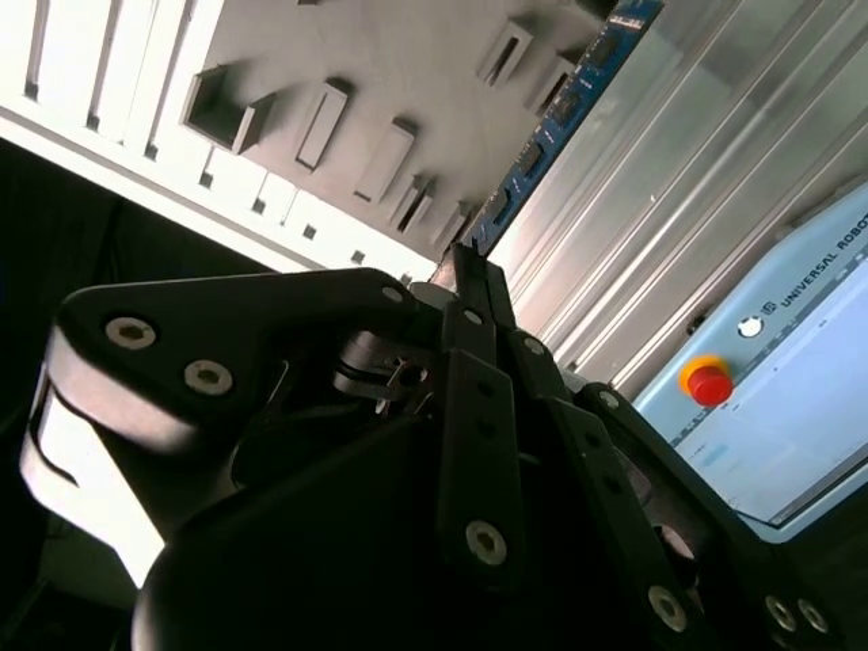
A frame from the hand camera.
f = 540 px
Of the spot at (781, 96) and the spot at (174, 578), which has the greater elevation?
the spot at (174, 578)
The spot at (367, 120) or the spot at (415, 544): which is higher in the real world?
the spot at (415, 544)
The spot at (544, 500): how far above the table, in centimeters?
30.1 cm
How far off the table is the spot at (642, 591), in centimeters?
32.1 cm
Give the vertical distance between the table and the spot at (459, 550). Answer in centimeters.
32.1 cm
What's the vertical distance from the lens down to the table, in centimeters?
36.1 cm
